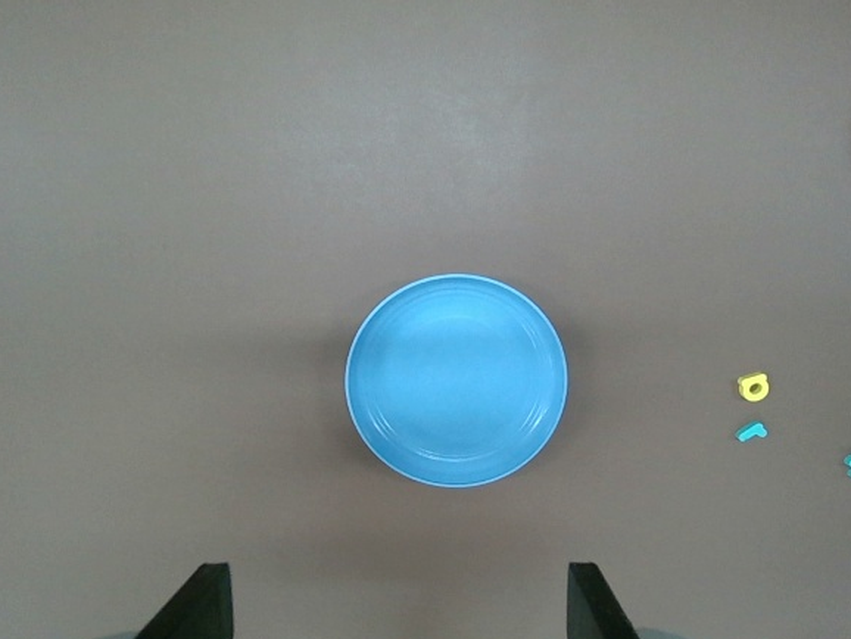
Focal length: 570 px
the blue plate width (real) (cm): 19.7
camera-to-blue plate distance (cm): 52.6
